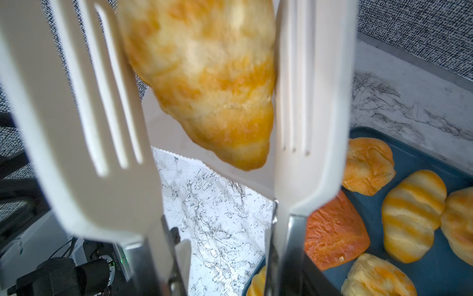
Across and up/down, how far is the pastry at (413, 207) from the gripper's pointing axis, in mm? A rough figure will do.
right: 258 mm, down: 92 mm
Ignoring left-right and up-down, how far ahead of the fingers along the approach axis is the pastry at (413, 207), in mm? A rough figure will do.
103 mm
